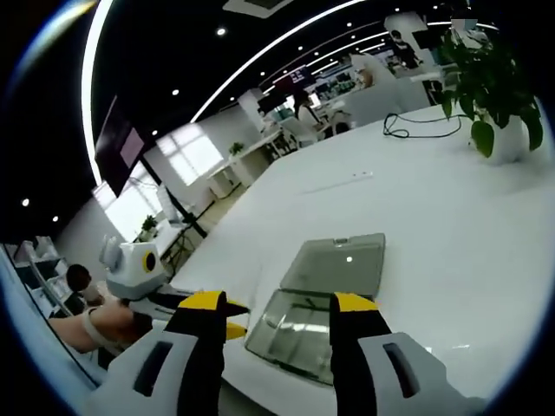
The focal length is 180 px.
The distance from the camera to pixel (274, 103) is 3.128 m.
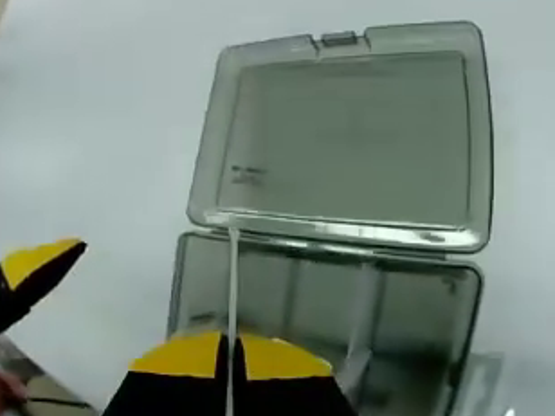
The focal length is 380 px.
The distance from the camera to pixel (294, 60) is 0.214 m.
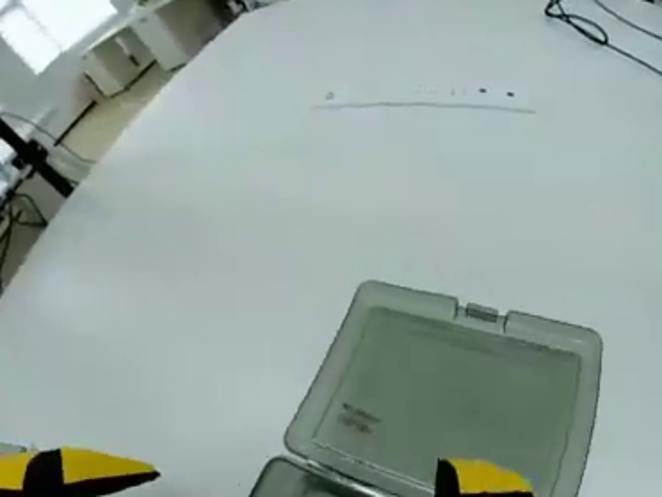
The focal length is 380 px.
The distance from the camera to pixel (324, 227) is 0.327 m.
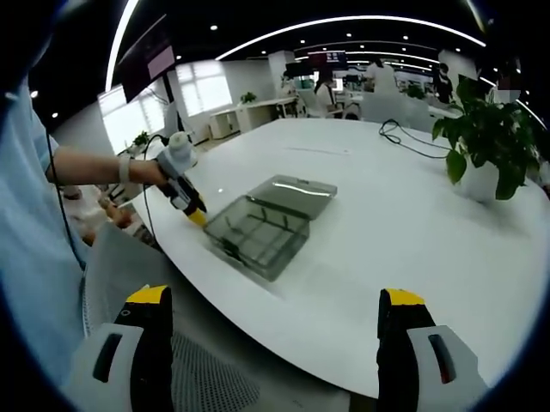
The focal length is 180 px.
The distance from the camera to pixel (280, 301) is 0.226 m.
